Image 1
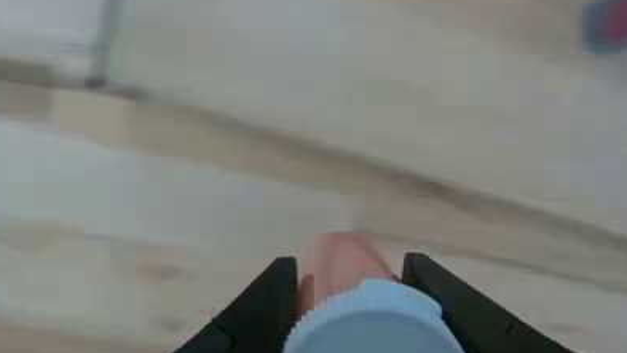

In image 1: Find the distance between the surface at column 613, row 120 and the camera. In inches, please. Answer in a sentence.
The distance between the camera and the surface at column 613, row 120 comes out to 8.1 in.
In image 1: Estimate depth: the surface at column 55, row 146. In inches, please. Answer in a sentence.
Measured from the camera, the surface at column 55, row 146 is 9.2 in away.
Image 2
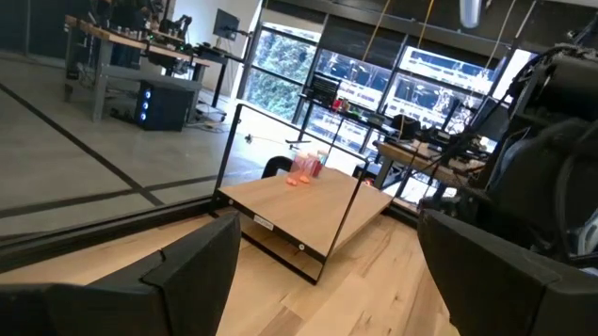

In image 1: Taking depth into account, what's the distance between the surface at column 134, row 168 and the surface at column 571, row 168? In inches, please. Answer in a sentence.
The distance of the surface at column 134, row 168 from the surface at column 571, row 168 is about 7.3 in.
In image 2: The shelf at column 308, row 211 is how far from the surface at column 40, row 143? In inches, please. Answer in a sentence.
Between the surface at column 40, row 143 and the shelf at column 308, row 211, the distance is 89.5 in.
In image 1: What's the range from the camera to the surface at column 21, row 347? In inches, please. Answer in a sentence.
Measured from the camera, the surface at column 21, row 347 is 9.5 in away.
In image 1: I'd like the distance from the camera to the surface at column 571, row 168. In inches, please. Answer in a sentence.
The surface at column 571, row 168 is at a depth of 8.2 in.
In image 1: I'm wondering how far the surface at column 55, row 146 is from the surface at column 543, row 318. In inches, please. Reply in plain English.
Straight-line distance, the surface at column 543, row 318 to the surface at column 55, row 146: 9.9 in.
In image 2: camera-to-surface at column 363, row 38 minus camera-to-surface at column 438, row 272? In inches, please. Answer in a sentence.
Subtracting the depth of the surface at column 438, row 272 from that of the surface at column 363, row 38 gives 152.4 in.
